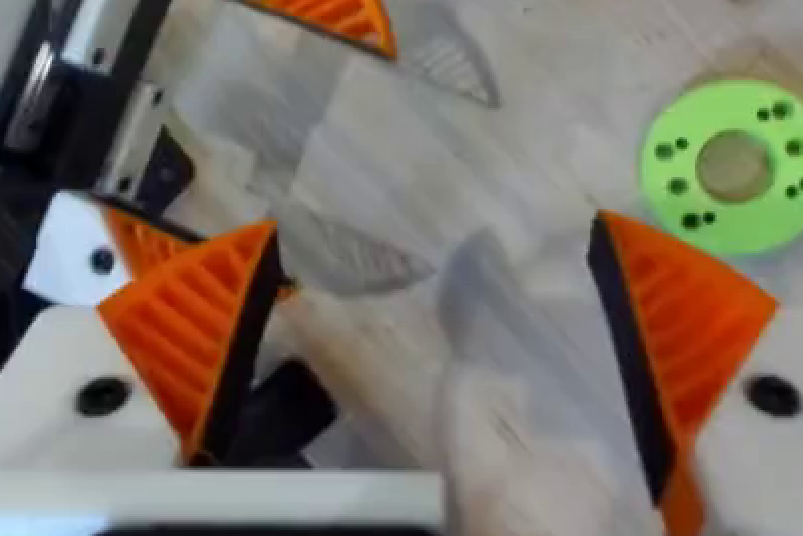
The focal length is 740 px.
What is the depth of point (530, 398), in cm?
41.4
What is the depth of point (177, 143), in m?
0.471
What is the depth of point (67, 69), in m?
0.265
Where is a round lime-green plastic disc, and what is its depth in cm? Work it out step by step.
Pixel: (755, 225)
Endpoints: (737, 81), (737, 253)
Apparent size = 253 - 81 = 172 px
True size ~ 8.5 cm
Depth = focal length * true size / apparent size = 740 * 8.5 / 172 = 36.6 cm
